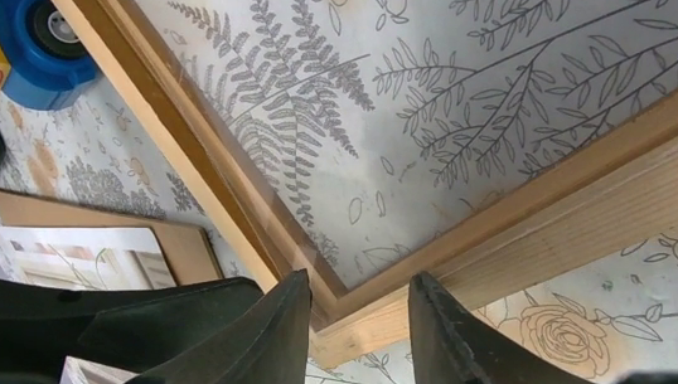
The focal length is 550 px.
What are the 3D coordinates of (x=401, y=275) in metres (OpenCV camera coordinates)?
(0.021, 0.028, 0.180)

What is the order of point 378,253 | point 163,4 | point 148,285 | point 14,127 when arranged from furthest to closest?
1. point 14,127
2. point 148,285
3. point 163,4
4. point 378,253

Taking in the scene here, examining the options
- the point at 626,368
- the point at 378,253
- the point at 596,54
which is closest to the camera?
the point at 596,54

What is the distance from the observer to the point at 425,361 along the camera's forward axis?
0.357 ft

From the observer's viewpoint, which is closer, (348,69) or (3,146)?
(348,69)

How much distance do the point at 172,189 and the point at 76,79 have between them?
0.066 metres

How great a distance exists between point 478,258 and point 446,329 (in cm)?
6.0

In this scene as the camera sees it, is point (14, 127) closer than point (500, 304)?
No

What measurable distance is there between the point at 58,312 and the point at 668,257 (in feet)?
0.712

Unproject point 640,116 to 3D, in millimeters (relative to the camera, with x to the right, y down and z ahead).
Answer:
(63, -16, 112)

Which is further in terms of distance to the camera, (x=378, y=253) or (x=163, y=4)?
(x=163, y=4)

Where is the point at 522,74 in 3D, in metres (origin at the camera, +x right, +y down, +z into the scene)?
(0.043, -0.027, 0.127)

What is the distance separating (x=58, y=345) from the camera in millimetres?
227

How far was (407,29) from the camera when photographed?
0.469 feet

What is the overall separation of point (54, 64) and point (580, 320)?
0.235m

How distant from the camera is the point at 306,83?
0.178 meters

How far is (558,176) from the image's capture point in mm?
130

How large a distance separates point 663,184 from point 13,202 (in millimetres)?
532

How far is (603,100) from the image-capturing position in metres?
0.116

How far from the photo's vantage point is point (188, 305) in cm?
22.5

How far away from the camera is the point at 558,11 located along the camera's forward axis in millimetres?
115

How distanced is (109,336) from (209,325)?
4.1 cm

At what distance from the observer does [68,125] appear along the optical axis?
1.103 ft
